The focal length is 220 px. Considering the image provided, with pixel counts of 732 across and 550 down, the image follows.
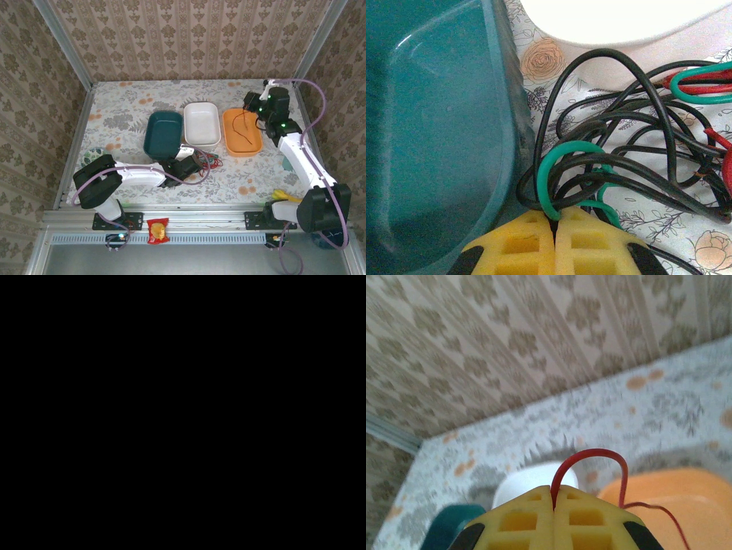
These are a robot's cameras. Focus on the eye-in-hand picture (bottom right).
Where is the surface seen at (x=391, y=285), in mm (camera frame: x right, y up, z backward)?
(-289, 230, -402)

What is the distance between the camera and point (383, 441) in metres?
0.781

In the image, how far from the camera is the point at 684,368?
0.417 meters

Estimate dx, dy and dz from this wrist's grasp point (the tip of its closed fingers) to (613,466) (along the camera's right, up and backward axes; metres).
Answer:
(0.106, -0.057, -0.290)

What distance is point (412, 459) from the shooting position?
2.783 feet

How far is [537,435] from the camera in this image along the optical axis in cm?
52.4

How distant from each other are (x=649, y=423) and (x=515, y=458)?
301 mm

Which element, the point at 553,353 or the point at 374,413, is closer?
the point at 553,353

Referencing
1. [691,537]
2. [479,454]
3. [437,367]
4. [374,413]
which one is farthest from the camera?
[374,413]

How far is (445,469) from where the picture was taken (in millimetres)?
645

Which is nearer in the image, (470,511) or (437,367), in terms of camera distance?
(470,511)

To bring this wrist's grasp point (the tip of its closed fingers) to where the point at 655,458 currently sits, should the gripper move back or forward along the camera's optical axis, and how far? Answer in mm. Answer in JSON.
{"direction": "forward", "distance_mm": 261}

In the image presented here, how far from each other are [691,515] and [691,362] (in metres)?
0.275

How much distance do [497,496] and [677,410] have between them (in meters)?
0.345

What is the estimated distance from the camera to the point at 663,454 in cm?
35.1

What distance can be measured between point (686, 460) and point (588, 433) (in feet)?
0.584

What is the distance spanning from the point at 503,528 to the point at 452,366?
1.797 feet

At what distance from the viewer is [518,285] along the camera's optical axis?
382 mm

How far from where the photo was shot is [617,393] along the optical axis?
0.470 m

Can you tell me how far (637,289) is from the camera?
372mm

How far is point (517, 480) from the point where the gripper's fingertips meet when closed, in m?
0.345

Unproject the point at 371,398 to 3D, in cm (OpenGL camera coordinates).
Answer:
(-54.9, 4.4, -67.3)

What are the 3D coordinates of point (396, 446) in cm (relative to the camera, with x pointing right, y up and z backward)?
(-56.5, -12.3, -81.0)

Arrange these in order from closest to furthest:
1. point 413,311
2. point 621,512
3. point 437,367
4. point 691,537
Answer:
point 621,512 < point 691,537 < point 413,311 < point 437,367

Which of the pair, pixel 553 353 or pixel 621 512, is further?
pixel 553 353

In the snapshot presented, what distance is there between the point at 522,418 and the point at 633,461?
0.312 meters

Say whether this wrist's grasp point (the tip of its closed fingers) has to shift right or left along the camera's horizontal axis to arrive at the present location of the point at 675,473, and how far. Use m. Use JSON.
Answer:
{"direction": "right", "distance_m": 0.151}
